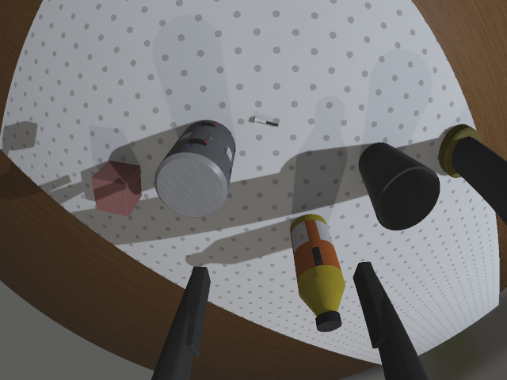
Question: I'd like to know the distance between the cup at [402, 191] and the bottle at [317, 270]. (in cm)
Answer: around 16.1cm

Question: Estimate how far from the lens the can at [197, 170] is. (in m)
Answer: around 0.222m

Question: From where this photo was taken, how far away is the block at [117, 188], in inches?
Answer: around 11.8in

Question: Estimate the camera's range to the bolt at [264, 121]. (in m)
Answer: around 0.303m

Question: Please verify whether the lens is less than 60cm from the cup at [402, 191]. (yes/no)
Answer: yes

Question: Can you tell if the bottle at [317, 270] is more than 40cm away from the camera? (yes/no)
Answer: no

